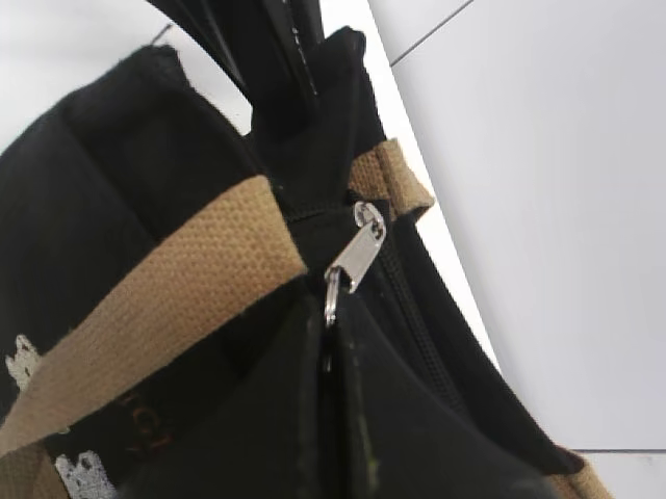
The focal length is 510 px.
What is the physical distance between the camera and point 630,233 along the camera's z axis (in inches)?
15.30

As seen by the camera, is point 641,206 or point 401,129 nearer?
point 641,206

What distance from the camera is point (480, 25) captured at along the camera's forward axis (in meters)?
0.47

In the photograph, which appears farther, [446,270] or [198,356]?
[446,270]

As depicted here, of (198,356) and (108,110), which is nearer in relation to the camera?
(108,110)

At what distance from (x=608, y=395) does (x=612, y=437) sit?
3.3cm

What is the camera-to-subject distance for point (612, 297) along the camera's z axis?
400 mm

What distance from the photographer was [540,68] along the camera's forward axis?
428mm

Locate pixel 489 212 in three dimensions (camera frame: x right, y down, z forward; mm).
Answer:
(142, -17, 474)

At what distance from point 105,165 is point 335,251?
0.201ft

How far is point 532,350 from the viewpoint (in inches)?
17.92

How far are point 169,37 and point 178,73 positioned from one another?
0.866 ft

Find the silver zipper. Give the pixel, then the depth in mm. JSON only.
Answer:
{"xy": [357, 255], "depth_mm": 130}

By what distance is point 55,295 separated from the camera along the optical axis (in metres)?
0.16

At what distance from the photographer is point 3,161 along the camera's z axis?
157 millimetres

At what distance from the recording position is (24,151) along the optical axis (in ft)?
0.47

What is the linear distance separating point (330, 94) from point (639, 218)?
0.31 meters

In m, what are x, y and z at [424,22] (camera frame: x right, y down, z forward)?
(0.087, -0.205, 0.506)
